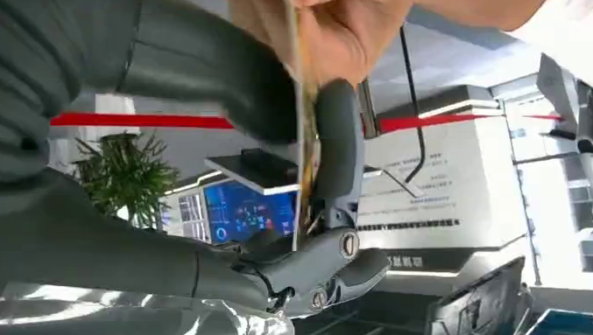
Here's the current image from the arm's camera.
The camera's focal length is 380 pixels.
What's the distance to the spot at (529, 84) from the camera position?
Roughly 4.85 metres.
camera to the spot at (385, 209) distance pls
Roughly 5.29 metres.
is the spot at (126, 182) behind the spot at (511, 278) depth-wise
No.
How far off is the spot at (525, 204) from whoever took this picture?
Roughly 4.75 metres.
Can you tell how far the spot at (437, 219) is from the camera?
Roughly 4.81 metres.
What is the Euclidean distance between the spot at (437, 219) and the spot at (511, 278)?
Roughly 1.93 metres.
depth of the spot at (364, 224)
Roughly 5.50 metres.
